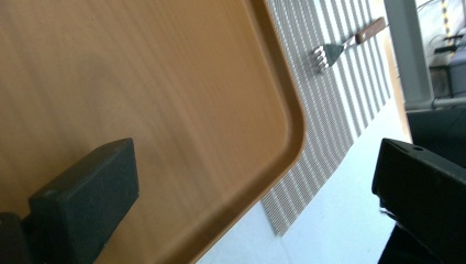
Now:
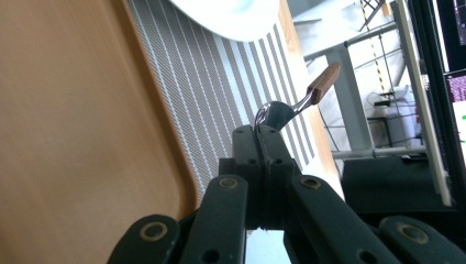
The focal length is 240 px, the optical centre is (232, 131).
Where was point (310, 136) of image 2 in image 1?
[388, 78]
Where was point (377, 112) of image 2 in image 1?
[437, 60]
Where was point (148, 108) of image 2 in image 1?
[264, 41]
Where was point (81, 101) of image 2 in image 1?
[217, 34]
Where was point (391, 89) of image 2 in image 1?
[458, 32]
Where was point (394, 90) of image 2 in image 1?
[461, 33]
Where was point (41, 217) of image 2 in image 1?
[202, 133]
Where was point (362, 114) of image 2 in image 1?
[422, 62]
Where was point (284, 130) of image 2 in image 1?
[365, 69]
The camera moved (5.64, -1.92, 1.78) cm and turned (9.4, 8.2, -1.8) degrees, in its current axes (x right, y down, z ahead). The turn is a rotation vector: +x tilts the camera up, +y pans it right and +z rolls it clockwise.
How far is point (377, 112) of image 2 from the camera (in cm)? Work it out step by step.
In image 1: (437, 60)
Lens distortion: small
Without the rotation = (437, 60) rotated by (-9.4, -8.2, 1.8) degrees = (380, 111)
Parallax in x = 380 - 377 = 3 px, too small to triangulate
Depth by eye ≈ 288.6 cm
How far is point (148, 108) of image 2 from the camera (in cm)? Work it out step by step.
In image 1: (264, 41)
Lens distortion: small
Without the rotation = (264, 41) rotated by (-9.4, -8.2, 1.8) degrees = (231, 85)
Parallax in x = 231 - 148 = 83 px
Pixels from centre = 231 - 232 = -1 px
Depth = (focal length · move right - pixels from centre · move ahead) / parallax = (240 · 5.64 - (-1) · 1.78) / 83 = (1353.6 - (-1.78)) / 83 = 1355.38 / 83 = 16.3 cm
